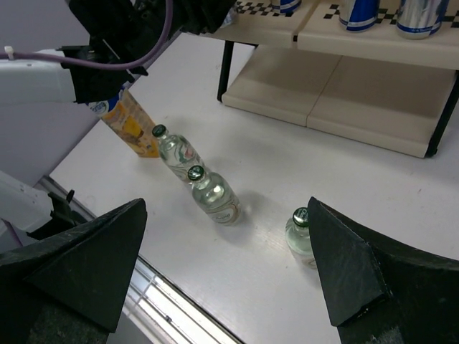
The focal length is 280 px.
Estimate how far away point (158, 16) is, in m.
0.389
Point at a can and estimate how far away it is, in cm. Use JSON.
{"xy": [357, 13], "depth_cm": 37.6}
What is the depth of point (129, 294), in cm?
54.9
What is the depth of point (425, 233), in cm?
45.4
